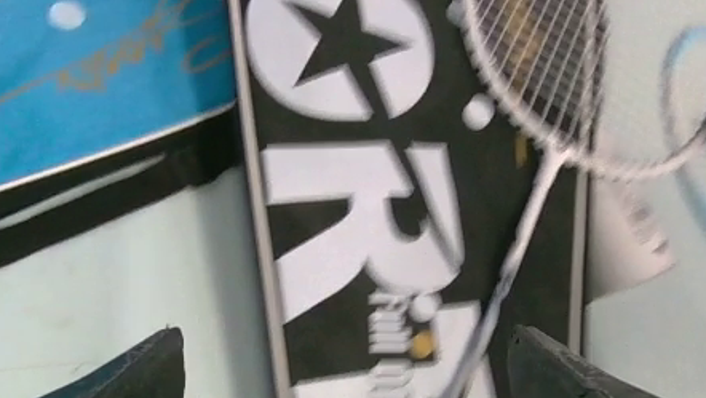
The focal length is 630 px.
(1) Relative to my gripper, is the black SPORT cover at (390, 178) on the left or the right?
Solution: Right.
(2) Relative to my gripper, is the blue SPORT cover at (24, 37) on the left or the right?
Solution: Left.
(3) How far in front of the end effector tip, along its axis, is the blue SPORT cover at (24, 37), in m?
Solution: About 0.224 meters.
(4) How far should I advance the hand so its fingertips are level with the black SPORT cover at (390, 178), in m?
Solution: About 0.161 meters.
